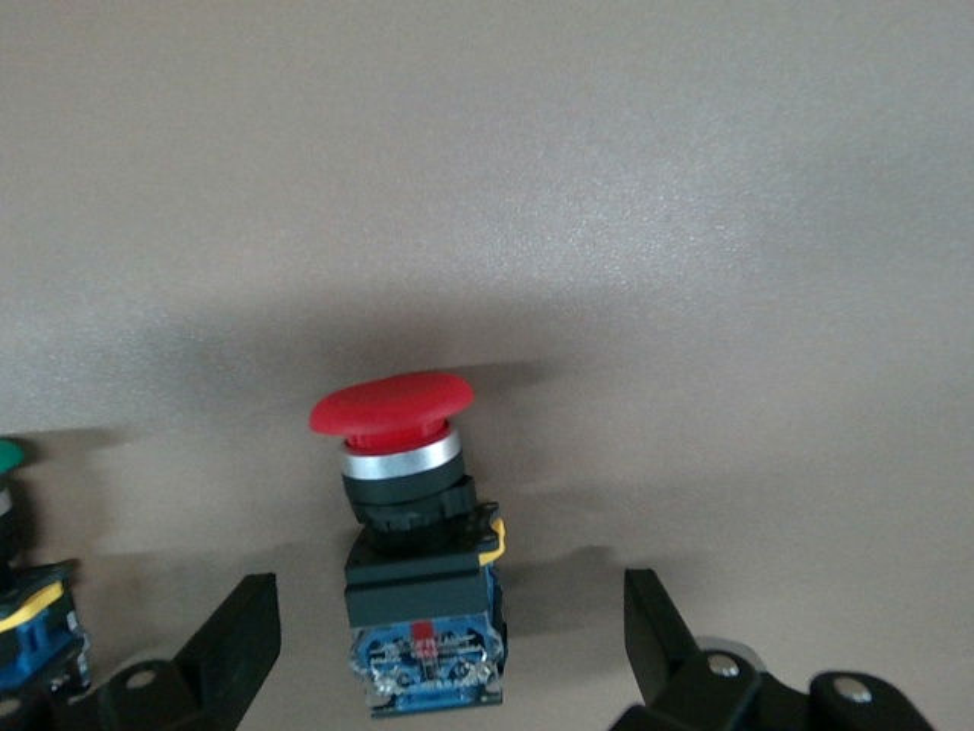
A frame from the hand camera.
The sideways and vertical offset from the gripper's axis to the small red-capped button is 1 centimeter left and 5 centimeters up.
